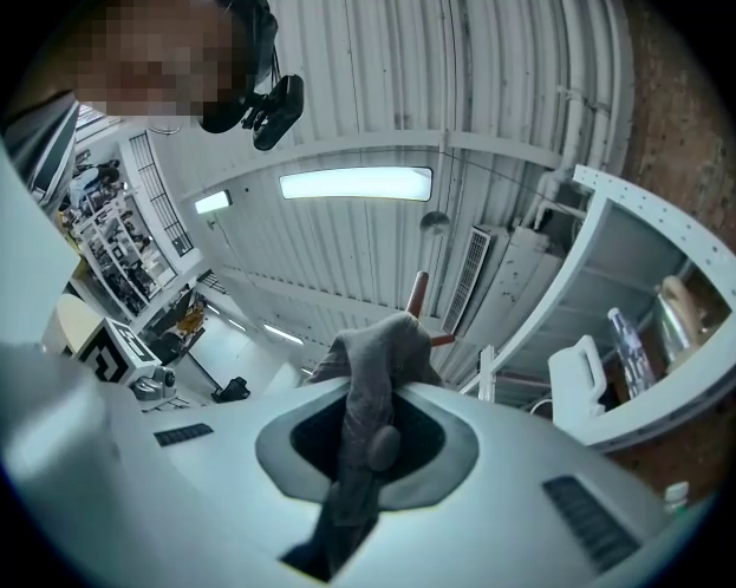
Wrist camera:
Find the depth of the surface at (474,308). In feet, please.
About 5.1 ft.
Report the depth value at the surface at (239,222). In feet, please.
8.0 ft from the camera.
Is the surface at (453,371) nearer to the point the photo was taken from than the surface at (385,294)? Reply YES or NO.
NO
